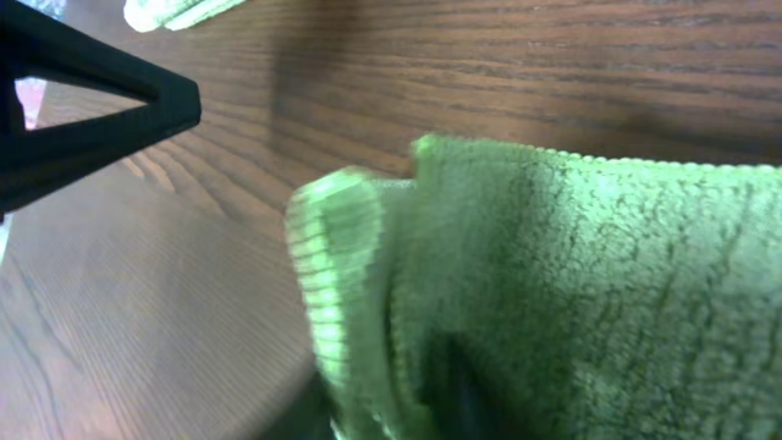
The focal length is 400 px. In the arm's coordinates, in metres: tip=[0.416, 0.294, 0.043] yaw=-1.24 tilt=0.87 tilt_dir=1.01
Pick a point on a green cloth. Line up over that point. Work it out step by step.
Green cloth: at (588, 264)
Spot straight below the gripper: (477, 346)
Offset right in the image ≈ 0.040 m
Offset up in the image ≈ 0.024 m
Image right, in the arm's axes = (cos(yaw), sin(yaw)) = (cos(-1.24), sin(-1.24)) = (0.325, -0.946)
Image up, in the arm's axes = (-sin(yaw), cos(yaw)) = (0.946, 0.325)
Move = offset right × image right + offset up × image up = 0.040 × (0.325, -0.946) + 0.024 × (0.946, 0.325) = (0.036, -0.030) m
Goal = tip + move = (0.416, 0.294) + (0.036, -0.030) = (0.452, 0.264) m
Distance to move = √(0.036² + (-0.030)²) = 0.047 m
Already lined up (within 0.02 m)? 0.047 ≥ 0.02, so no
